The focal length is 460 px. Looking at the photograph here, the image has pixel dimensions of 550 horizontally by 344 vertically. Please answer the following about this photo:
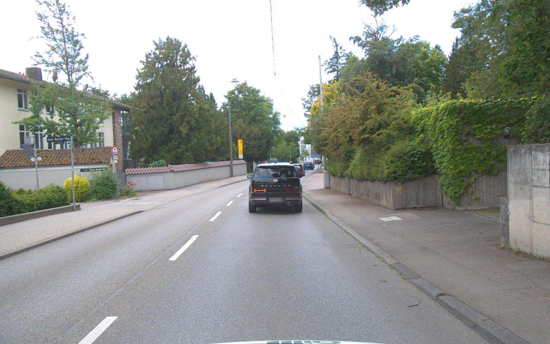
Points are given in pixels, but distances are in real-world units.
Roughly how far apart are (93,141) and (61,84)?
5075 millimetres

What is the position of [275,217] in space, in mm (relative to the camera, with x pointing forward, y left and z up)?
(14448, 118, -1436)

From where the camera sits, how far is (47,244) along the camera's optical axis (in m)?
10.6

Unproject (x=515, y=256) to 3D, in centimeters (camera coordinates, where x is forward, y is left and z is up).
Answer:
(689, -352, -124)

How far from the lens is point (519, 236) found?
24.1ft

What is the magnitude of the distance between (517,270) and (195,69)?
142ft

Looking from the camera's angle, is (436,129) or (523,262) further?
(436,129)

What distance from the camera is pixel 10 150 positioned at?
34.2 m

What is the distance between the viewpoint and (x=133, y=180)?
35.5m

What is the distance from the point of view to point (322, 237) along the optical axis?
10.4 metres

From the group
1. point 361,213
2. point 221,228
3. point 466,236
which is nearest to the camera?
point 466,236

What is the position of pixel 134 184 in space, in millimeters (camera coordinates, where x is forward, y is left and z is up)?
(29573, 9295, -945)

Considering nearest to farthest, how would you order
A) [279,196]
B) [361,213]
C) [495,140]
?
[495,140] → [361,213] → [279,196]

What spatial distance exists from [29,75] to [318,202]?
109ft

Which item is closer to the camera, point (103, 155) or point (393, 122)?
point (393, 122)

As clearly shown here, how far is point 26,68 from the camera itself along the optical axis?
4401 cm

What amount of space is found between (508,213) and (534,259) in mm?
1155

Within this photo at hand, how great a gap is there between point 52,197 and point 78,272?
13.1 m

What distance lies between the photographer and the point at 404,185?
46.7 ft

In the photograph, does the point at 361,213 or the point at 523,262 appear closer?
the point at 523,262

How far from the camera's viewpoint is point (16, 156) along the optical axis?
29.7m

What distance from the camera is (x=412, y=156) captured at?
1453cm

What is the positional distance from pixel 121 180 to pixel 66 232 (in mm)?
17080
